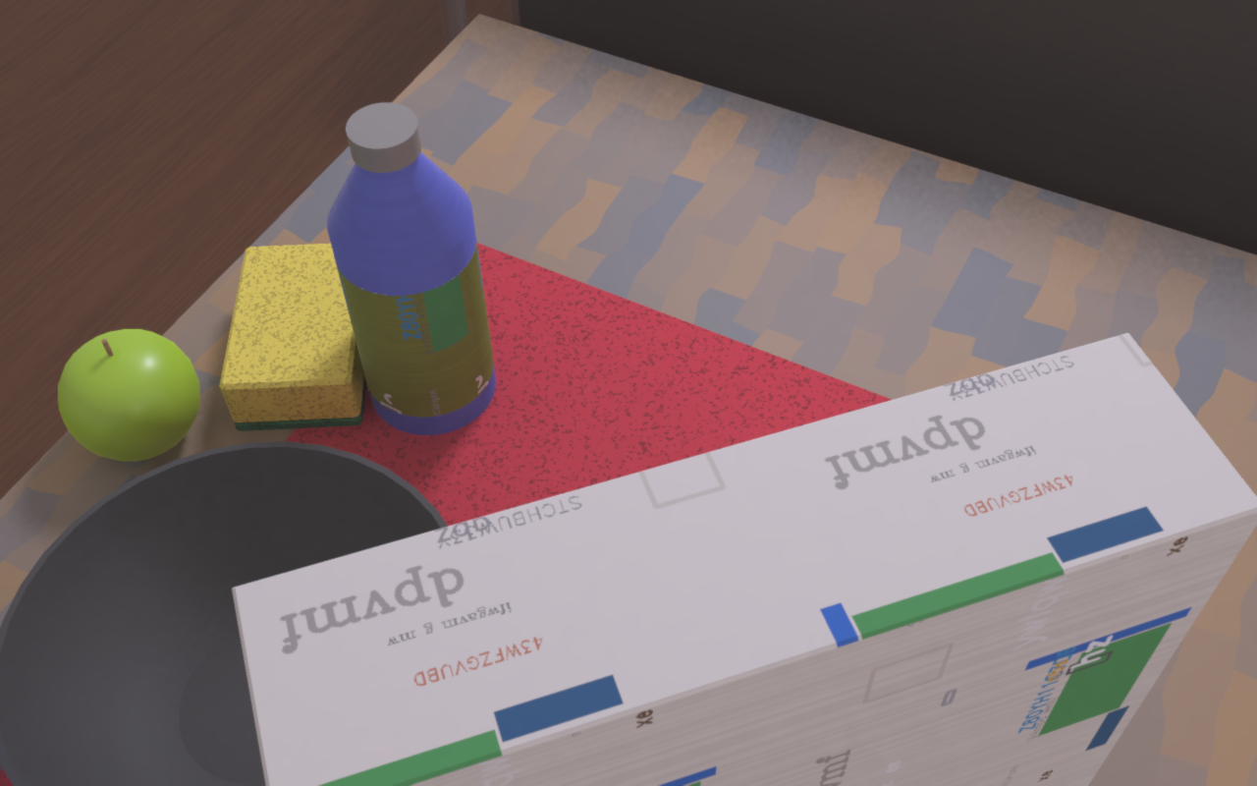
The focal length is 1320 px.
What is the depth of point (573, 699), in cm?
26.4
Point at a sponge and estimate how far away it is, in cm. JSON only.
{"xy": [292, 344], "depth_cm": 65.6}
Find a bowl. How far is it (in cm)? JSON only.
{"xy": [162, 615], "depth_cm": 58.4}
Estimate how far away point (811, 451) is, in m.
0.302
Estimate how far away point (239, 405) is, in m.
0.650
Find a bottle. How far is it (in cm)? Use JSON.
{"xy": [411, 278], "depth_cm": 57.8}
